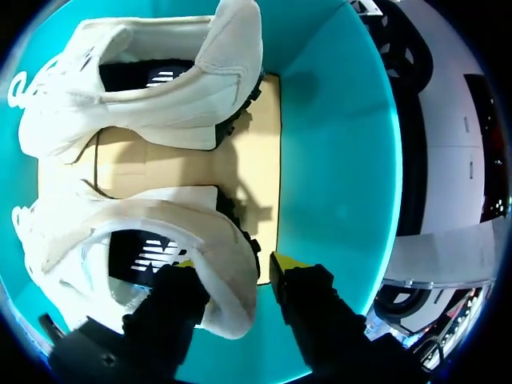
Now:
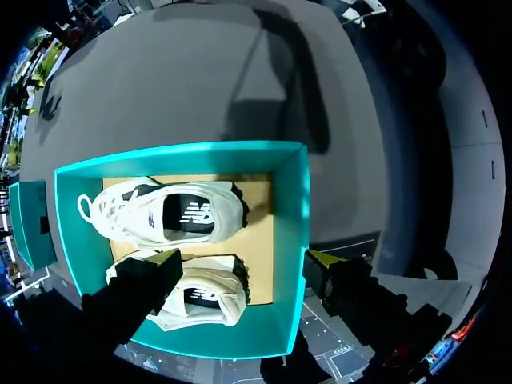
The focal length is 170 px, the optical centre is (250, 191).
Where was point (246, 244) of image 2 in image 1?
[237, 166]
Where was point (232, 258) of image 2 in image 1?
[213, 190]
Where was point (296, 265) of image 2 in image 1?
[375, 139]
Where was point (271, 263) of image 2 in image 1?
[275, 207]
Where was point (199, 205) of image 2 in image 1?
[174, 74]
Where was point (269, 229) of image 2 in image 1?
[273, 147]
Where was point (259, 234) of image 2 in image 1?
[258, 154]
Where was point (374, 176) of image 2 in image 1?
hidden
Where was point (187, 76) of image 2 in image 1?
out of view
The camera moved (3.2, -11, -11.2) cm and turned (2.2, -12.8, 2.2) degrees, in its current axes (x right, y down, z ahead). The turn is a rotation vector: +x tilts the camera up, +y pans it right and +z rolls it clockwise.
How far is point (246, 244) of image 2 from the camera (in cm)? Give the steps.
Match in image 1: (237, 166)
Lens distortion: small
With the camera's turn undone = (237, 166) rotated by (-2.2, 12.8, -2.2) degrees = (274, 172)
Shift in y = 172 − 244 = -72 px
Pixels from centre = 172 − 191 = -19 px
Depth = (focal length × move down − pixels from centre × move ahead) / shift = (170 × (-11) − (-19) × (-11.2)) / (-72) = (-1870 − 212.8) / (-72) = -2082.8 / (-72) = 28.9 cm
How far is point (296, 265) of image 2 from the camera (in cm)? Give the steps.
Match in image 1: (375, 139)
Lens distortion: too large to triangulate
Depth ≈ 16.8 cm
